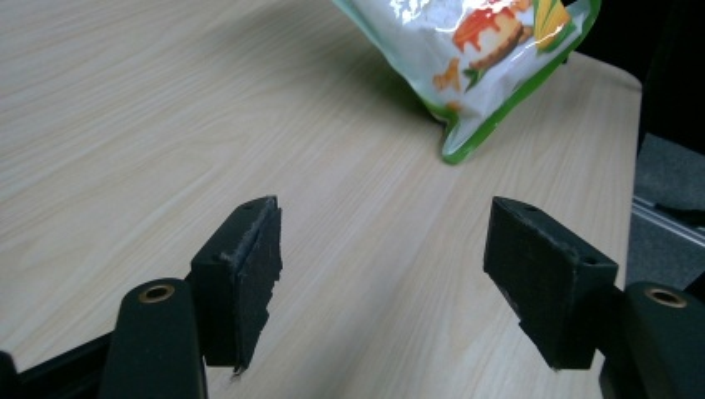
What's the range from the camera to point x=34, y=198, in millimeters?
181 mm
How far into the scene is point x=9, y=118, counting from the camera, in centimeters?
21.1 cm
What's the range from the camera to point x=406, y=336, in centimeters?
16.2 cm
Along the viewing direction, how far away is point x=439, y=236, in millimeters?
199 mm
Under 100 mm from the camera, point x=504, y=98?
no
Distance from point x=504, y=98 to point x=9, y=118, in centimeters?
30.1 cm
